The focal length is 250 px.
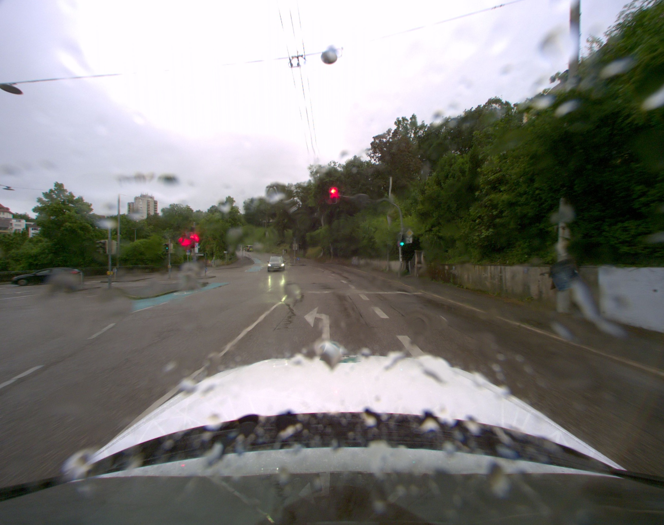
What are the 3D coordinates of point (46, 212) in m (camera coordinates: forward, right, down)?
(26.26, -30.70, -5.02)

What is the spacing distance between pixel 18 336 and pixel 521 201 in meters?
15.0

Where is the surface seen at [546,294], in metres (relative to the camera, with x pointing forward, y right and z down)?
(8.12, 6.87, 1.09)

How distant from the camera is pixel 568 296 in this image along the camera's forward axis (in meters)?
7.10

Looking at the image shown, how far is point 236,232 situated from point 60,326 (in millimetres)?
41152

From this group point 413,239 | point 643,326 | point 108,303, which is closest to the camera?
point 643,326

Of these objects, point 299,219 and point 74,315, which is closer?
point 74,315

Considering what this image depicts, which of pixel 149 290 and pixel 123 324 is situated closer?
pixel 123 324

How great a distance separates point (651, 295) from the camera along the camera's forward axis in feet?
18.0

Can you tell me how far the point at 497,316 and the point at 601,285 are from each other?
2581mm

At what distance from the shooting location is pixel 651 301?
5.48m

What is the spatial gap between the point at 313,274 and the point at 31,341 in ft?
58.0

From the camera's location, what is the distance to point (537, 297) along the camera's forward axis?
27.9 ft

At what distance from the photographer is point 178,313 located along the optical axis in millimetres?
7539

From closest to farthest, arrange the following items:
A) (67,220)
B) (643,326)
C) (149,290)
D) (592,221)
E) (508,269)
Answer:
1. (643,326)
2. (592,221)
3. (508,269)
4. (149,290)
5. (67,220)

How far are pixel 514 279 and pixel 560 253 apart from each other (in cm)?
254

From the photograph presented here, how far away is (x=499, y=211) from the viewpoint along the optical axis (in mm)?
11121

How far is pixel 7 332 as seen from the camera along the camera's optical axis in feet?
20.4

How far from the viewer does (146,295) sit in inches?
452

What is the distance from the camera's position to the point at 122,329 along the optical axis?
594cm

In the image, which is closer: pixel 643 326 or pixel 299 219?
pixel 643 326

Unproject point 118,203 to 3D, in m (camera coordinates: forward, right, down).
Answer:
(29.30, -25.73, -6.63)

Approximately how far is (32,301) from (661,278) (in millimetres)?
23841
